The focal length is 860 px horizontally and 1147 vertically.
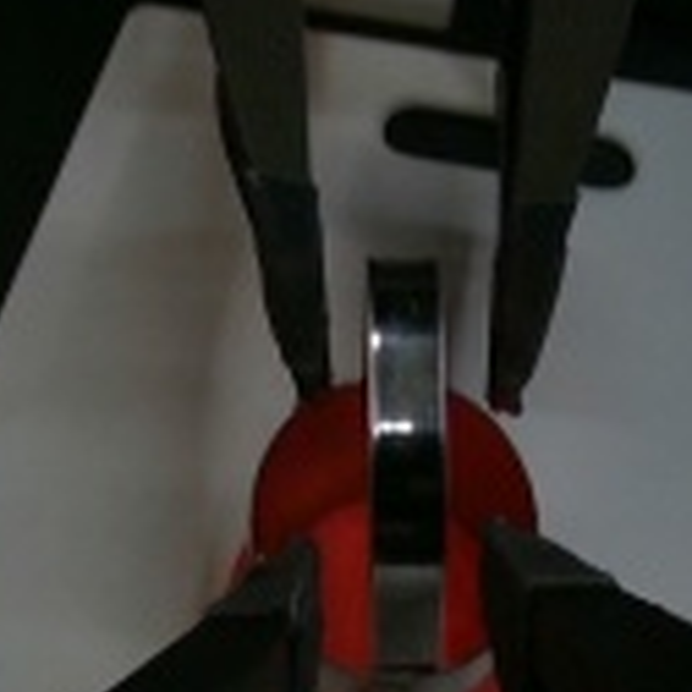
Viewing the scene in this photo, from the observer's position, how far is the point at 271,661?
0.099 meters

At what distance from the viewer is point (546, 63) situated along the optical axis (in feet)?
0.570

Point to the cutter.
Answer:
(398,431)

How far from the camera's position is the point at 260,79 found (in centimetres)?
17.1

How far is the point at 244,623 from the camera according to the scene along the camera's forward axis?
107 mm
